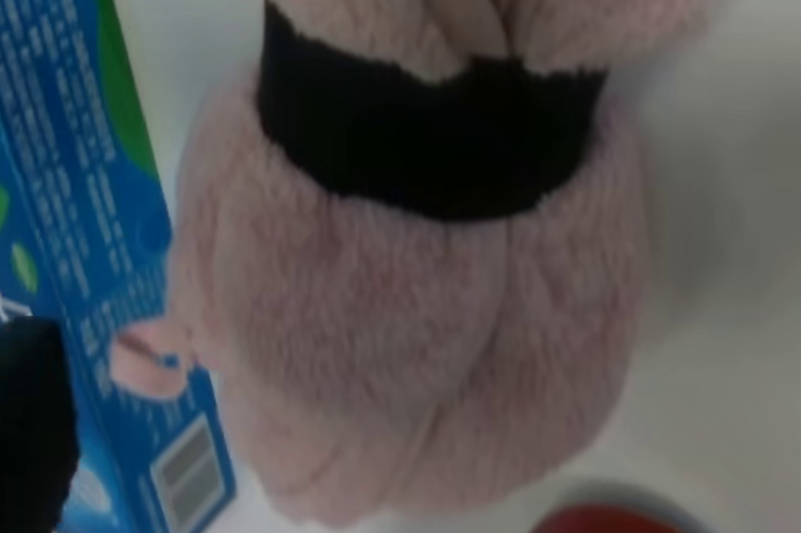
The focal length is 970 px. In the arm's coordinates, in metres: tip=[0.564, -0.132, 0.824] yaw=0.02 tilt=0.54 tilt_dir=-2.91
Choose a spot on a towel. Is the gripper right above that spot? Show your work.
Towel: at (425, 308)
Spot straight below the gripper: (722, 106)
Offset right in the picture ≈ -0.023 m
Offset up in the picture ≈ -0.011 m
Picture right, in the arm's axes = (cos(yaw), sin(yaw)) = (cos(0.02), sin(0.02)) = (1.000, 0.020)
Picture up, in the arm's axes = (-sin(yaw), cos(yaw)) = (-0.020, 1.000)
Move = offset right * picture right + offset up * picture up = -0.023 * (1.000, 0.020) + (-0.011) * (-0.020, 1.000) = (-0.023, -0.011) m
New position = tip + move = (0.564, -0.132) + (-0.023, -0.011) = (0.541, -0.143) m
Distance to move = sqrt((-0.023)^2 + (-0.011)^2) = 0.025 m
Lined up (within 0.02 m)? 0.025 >= 0.02, so no
